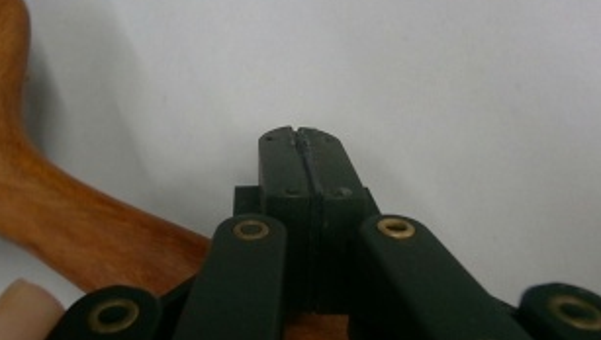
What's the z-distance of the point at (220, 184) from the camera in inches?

about 4.4 in

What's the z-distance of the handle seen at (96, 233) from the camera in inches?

about 3.2 in

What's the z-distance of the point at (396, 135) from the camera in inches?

about 4.8 in

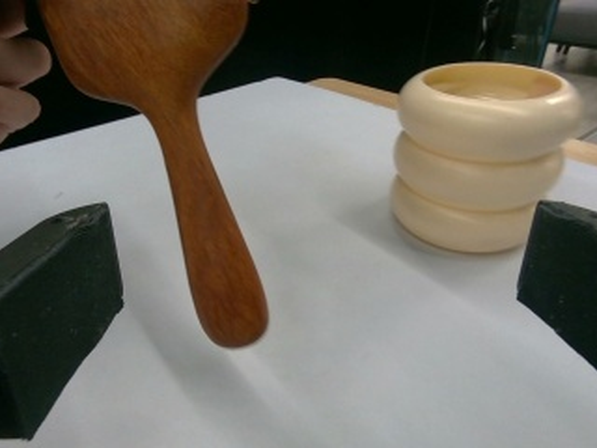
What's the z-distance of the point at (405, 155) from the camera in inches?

about 10.3 in

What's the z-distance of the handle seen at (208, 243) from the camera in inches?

about 6.3 in

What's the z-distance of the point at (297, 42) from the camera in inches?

about 36.9 in

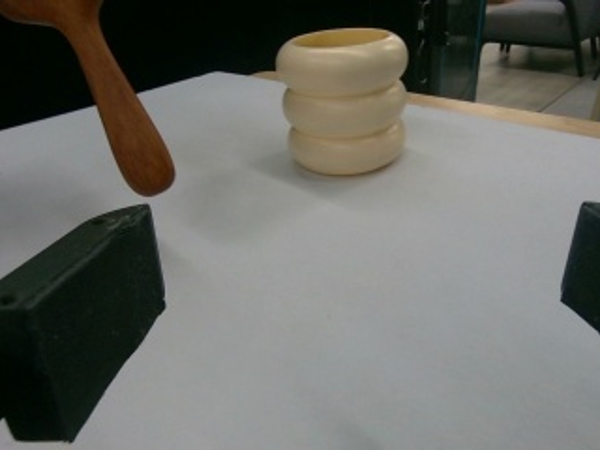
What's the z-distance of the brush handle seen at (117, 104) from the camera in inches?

about 9.3 in

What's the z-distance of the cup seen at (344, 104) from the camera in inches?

about 11.8 in

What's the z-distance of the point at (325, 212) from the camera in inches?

about 11.6 in

